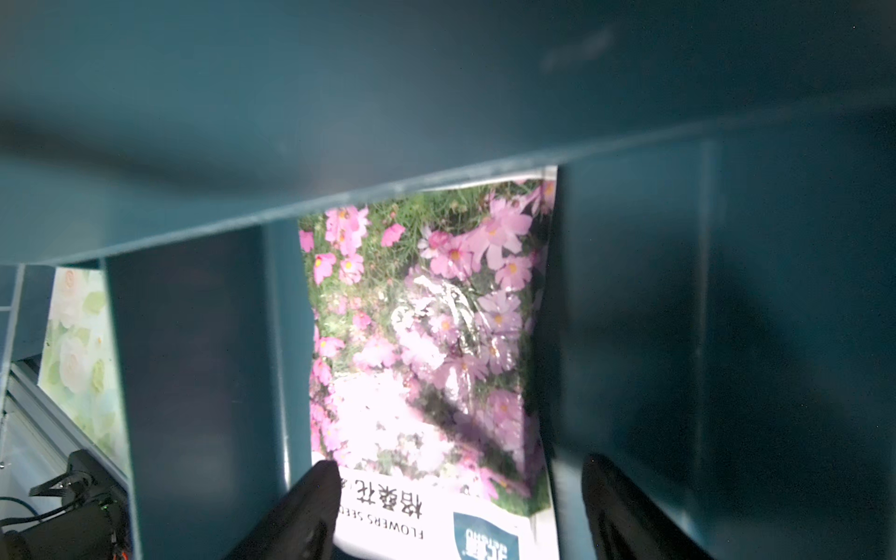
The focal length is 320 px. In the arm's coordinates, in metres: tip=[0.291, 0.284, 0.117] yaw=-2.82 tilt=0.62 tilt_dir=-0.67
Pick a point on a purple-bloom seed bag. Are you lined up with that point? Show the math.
Purple-bloom seed bag: at (426, 339)
Going straight down, the gripper lands at: (470, 447)
Offset right in the image ≈ -0.015 m
Offset up in the image ≈ 0.034 m
Image right, in the arm's axes = (cos(yaw), sin(yaw)) = (cos(-2.82), sin(-2.82)) = (-0.949, -0.316)
Image up, in the arm's axes = (-sin(yaw), cos(yaw)) = (0.316, -0.949)
Move = offset right × image right + offset up × image up = -0.015 × (-0.949, -0.316) + 0.034 × (0.316, -0.949) = (0.025, -0.028) m
Goal = tip + move = (0.291, 0.284) + (0.025, -0.028) = (0.316, 0.256) m
Distance to move = √(0.025² + (-0.028)²) = 0.038 m
Lined up (within 0.02 m)? 0.038 ≥ 0.02, so no
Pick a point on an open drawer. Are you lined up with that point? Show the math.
Open drawer: at (194, 363)
Going straight down, the gripper lands at: (470, 447)
Offset right in the image ≈ -0.102 m
Offset up in the image ≈ 0.024 m
Image right, in the arm's axes = (cos(yaw), sin(yaw)) = (cos(-2.82), sin(-2.82)) = (-0.949, -0.316)
Image up, in the arm's axes = (-sin(yaw), cos(yaw)) = (0.316, -0.949)
Move = offset right × image right + offset up × image up = -0.102 × (-0.949, -0.316) + 0.024 × (0.316, -0.949) = (0.104, 0.009) m
Goal = tip + move = (0.291, 0.284) + (0.104, 0.009) = (0.395, 0.293) m
Distance to move = √(0.104² + 0.009²) = 0.104 m
Lined up (within 0.02 m)? 0.104 ≥ 0.02, so no
